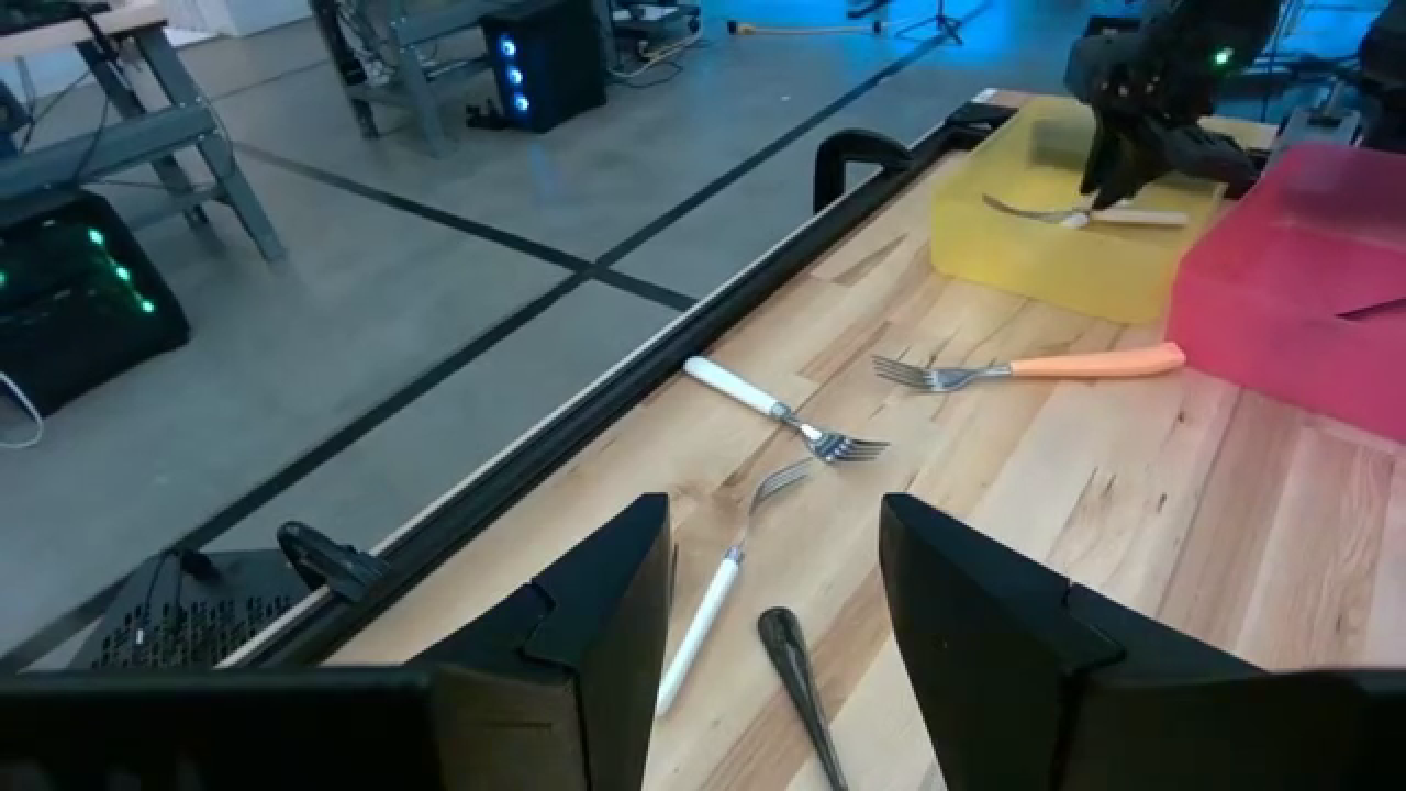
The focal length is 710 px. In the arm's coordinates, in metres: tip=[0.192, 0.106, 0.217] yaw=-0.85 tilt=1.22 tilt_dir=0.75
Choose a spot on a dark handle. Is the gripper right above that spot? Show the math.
Dark handle: pixel (796, 673)
Going straight down, the gripper lands: below the image
Gap right in the image ~ 0.010 m
Gap up in the image ~ 0.101 m
Image right, in the arm's axes = (cos(yaw), sin(yaw)) = (cos(-0.85), sin(-0.85)) = (0.660, -0.751)
Image up, in the arm's axes = (-sin(yaw), cos(yaw)) = (0.751, 0.660)
Move = gap right * image right + gap up * image up = 0.010 * (0.660, -0.751) + 0.101 * (0.751, 0.660) = (0.082, 0.059) m
Target = tip + move = (0.192, 0.106) + (0.082, 0.059) = (0.274, 0.165) m
Length of the move = sqrt(0.082**2 + 0.059**2) = 0.101 m
Lined up (within 0.02 m)? 0.101 >= 0.02, so no
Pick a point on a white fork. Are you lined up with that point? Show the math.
White fork: pixel (708, 622)
Going straight down, the gripper lands: below the image
Gap right in the image ~ -0.032 m
Gap up in the image ~ 0.132 m
Image right, in the arm's axes = (cos(yaw), sin(yaw)) = (cos(-0.85), sin(-0.85)) = (0.660, -0.751)
Image up, in the arm's axes = (-sin(yaw), cos(yaw)) = (0.751, 0.660)
Move = gap right * image right + gap up * image up = -0.032 * (0.660, -0.751) + 0.132 * (0.751, 0.660) = (0.078, 0.111) m
Target = tip + move = (0.192, 0.106) + (0.078, 0.111) = (0.270, 0.217) m
Length of the move = sqrt(0.078**2 + 0.111**2) = 0.136 m
Lined up (within 0.02 m)? 0.136 >= 0.02, so no
